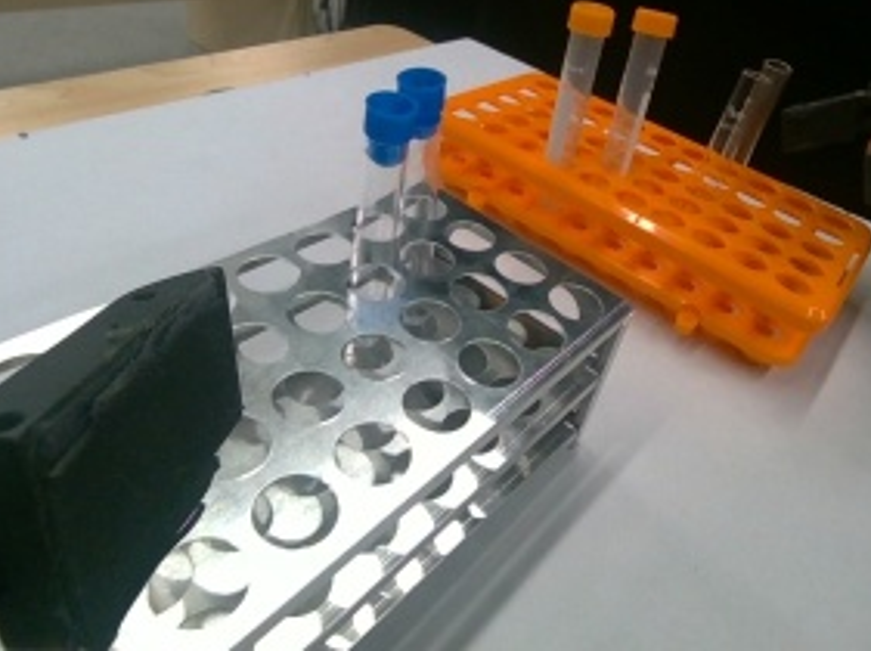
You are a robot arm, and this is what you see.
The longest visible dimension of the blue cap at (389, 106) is 0.022 m.
